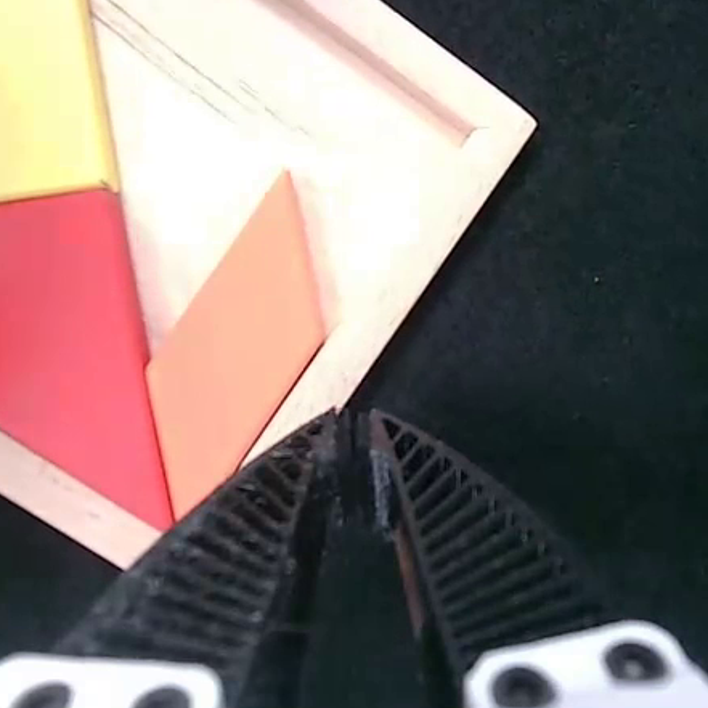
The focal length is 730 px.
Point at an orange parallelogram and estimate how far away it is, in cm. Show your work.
Position in the image: (235, 355)
Edges: (184, 312), (292, 386)
Apparent size = √((292 - 184)² + (386 - 312)²) = 131 px
Real size ≈ 2.7 cm
Distance = focal length × real size / apparent size = 730 × 2.7 / 131 = 15.0 cm
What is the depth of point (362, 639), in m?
0.158
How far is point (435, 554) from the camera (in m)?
0.095
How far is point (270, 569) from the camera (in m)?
0.092
